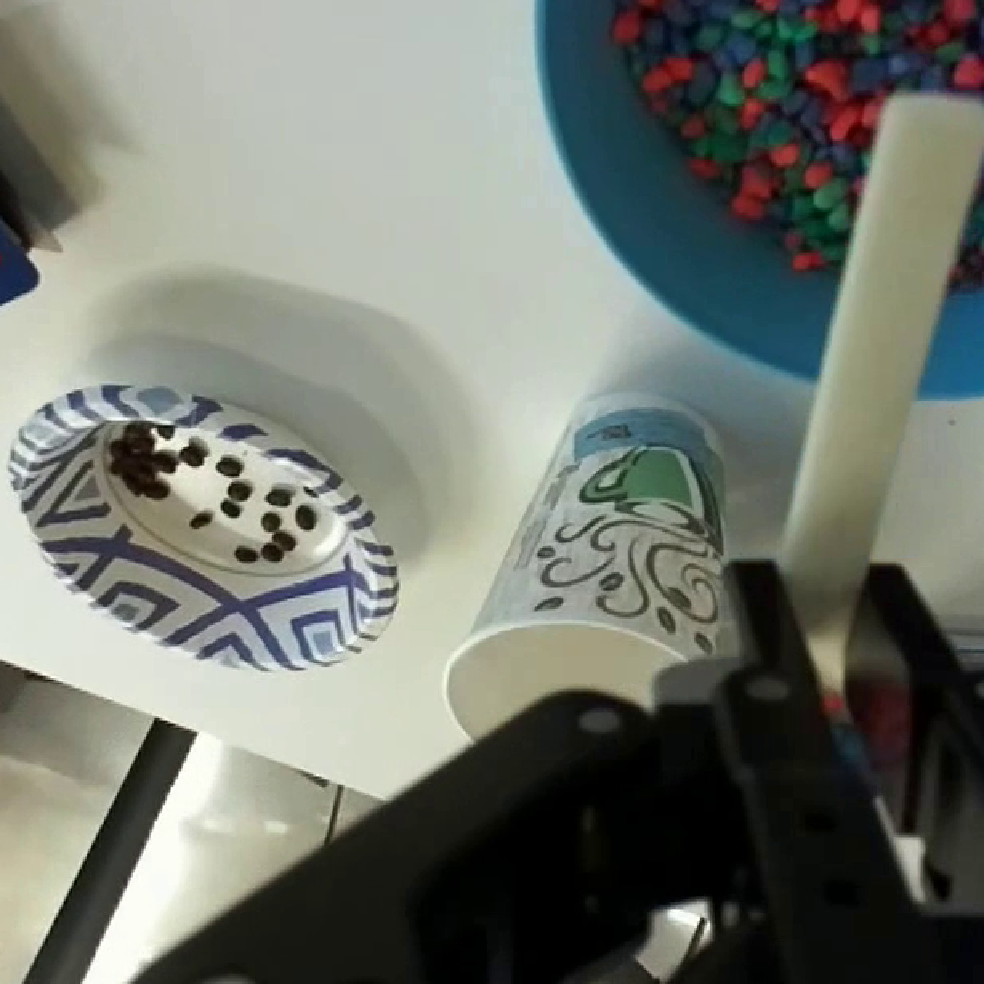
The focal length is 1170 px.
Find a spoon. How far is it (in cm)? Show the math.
Location: (891, 292)
Edges: (818, 376), (914, 402)
Span in the image = √((914 - 818)² + (402 - 376)²) = 99 px
Actual span ≈ 1.2 cm
Depth = focal length · actual span / span in the image = 1170 · 1.2 / 99 = 14.2 cm
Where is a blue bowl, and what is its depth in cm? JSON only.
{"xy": [749, 318], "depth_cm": 30.1}
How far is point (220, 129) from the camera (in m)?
0.353
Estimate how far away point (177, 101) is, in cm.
34.8
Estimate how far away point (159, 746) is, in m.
1.761
